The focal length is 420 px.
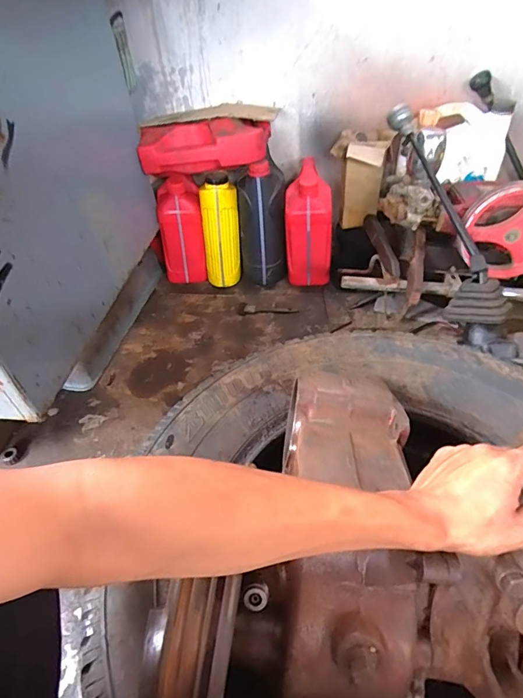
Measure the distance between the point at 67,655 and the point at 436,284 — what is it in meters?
0.910

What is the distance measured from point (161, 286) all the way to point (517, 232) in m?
0.860

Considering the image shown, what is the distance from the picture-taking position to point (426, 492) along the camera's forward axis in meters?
0.342

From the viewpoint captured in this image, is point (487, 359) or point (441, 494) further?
point (487, 359)

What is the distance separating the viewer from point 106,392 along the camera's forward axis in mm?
923

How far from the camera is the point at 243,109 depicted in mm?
954

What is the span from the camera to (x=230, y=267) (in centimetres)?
113.8

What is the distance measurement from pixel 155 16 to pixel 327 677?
3.966ft

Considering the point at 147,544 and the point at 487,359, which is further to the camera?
the point at 487,359

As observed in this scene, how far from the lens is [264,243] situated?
1090 mm

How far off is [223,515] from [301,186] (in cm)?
87.4

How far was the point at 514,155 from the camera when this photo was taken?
102.6cm

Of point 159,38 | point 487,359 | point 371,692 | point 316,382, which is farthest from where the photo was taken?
point 159,38

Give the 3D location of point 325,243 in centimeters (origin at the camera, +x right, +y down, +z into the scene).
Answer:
(15.9, -26.2, 104.9)

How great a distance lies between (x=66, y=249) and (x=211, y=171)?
1.378 ft

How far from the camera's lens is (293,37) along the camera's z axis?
931 millimetres

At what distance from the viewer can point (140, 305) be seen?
3.586 ft

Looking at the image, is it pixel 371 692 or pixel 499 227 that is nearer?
pixel 371 692

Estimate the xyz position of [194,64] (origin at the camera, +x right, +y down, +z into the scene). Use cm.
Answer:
(-15.8, -67.5, 100.7)

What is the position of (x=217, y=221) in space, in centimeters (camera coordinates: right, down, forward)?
(-10.9, -31.6, 105.1)

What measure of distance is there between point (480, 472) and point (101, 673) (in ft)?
1.347

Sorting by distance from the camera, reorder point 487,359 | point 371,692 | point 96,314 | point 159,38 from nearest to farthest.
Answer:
1. point 371,692
2. point 487,359
3. point 96,314
4. point 159,38

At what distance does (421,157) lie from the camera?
85.8 cm
